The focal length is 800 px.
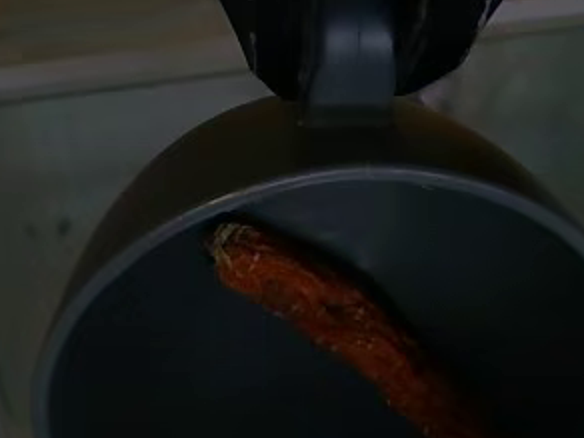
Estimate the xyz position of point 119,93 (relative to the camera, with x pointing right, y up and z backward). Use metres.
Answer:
(-0.091, 0.066, -0.410)

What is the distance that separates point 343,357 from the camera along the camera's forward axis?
6.67 inches

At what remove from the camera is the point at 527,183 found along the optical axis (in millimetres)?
100

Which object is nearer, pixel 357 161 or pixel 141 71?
pixel 357 161

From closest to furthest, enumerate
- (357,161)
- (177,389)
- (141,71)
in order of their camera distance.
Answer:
(357,161) < (177,389) < (141,71)

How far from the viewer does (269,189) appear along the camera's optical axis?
91mm

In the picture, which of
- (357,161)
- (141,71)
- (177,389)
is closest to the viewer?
(357,161)

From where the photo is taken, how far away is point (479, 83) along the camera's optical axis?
0.51m

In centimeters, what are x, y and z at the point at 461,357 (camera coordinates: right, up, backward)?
(3.6, -3.0, -17.2)

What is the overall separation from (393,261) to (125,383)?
0.06 m

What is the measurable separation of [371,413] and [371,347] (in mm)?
26

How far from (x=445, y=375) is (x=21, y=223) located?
0.39m

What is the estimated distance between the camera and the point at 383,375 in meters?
0.17

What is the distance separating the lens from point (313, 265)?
158mm

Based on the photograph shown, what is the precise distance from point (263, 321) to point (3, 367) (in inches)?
15.06

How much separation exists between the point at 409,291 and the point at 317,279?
0.03 m

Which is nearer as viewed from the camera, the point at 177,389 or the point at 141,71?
the point at 177,389

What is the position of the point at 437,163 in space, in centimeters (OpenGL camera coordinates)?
(1.7, 0.7, -9.4)

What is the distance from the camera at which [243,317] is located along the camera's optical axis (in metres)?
0.18

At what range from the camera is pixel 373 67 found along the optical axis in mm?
91

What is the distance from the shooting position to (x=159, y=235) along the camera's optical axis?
0.319ft

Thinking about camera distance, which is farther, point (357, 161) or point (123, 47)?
point (123, 47)
